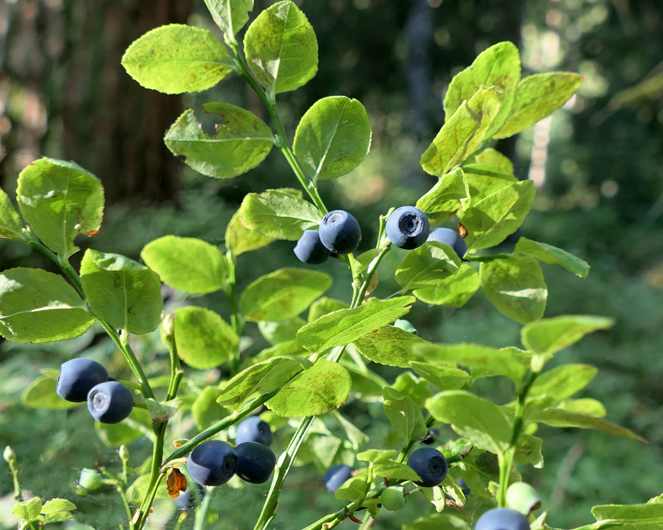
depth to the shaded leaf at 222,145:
6.4 in
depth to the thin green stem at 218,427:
5.2 in
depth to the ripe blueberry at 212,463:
5.5 in
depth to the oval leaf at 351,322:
5.0 in
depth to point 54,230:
5.6 in
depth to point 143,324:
5.8 in
